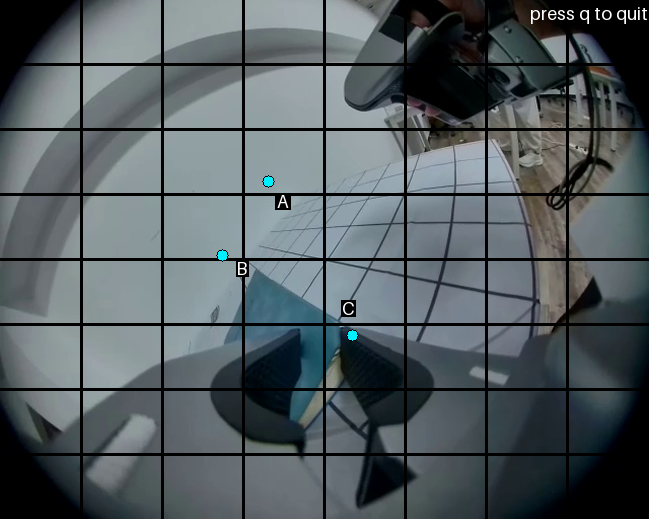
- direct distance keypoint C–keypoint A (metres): 0.58
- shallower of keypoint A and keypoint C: keypoint C
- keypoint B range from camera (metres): 0.45
